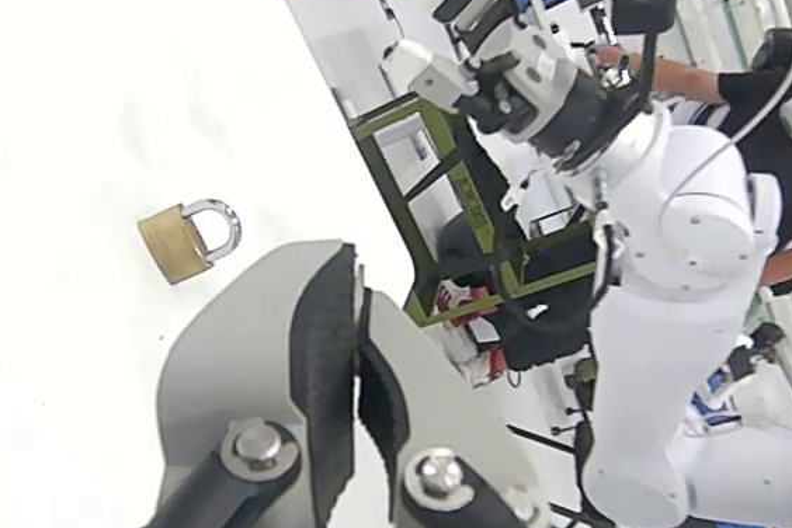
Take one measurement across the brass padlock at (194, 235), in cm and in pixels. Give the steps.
Physical size: about 4.2 cm
Edge pixels: (180, 205), (209, 268)
Size in the image = sqrt((209 - 180)^2 + (268 - 205)^2) = 69 px
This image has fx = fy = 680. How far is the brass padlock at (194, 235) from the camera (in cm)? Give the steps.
Distance from the camera = focal length * physical size / size in the image = 680 * 4.2 / 69 = 41.4 cm
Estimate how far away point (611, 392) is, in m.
0.552
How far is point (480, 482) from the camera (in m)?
0.088
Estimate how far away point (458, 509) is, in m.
0.084
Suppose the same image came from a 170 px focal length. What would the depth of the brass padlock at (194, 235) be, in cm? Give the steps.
Distance from the camera = focal length * physical size / size in the image = 170 * 4.2 / 69 = 10.3 cm
